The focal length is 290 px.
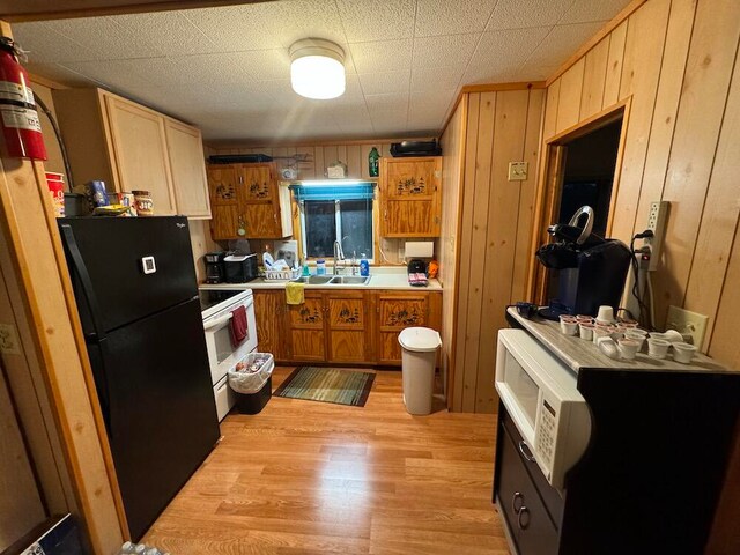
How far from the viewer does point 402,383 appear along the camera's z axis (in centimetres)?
260

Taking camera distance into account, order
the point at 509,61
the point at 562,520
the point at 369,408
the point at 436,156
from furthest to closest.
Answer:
the point at 436,156
the point at 369,408
the point at 509,61
the point at 562,520

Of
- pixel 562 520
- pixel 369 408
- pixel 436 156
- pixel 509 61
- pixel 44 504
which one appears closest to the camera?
pixel 562 520

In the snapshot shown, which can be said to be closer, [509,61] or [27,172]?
[27,172]

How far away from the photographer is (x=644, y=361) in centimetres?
82

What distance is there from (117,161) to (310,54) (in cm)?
143

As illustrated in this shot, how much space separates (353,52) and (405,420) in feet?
8.03

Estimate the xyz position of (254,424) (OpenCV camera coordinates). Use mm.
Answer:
(-892, 1143, 2281)

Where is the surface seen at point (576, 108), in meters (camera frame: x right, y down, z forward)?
(1.10, -0.91, 1.57)

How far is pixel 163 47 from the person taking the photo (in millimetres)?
1435

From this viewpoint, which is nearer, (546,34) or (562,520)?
(562,520)

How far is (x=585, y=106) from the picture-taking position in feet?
4.93

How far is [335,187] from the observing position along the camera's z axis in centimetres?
335

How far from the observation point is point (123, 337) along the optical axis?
1348 mm

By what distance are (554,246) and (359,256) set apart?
256 centimetres

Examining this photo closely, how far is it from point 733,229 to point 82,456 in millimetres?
2328

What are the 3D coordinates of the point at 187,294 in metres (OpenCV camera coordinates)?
(-1.09, 0.10, 1.76)

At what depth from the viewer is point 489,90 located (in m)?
1.92

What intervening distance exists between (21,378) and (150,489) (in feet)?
2.79

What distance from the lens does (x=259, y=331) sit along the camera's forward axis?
3.10 meters

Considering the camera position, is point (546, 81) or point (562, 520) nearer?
point (562, 520)

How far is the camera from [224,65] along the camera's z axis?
1601 millimetres

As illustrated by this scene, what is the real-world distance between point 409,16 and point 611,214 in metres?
1.24
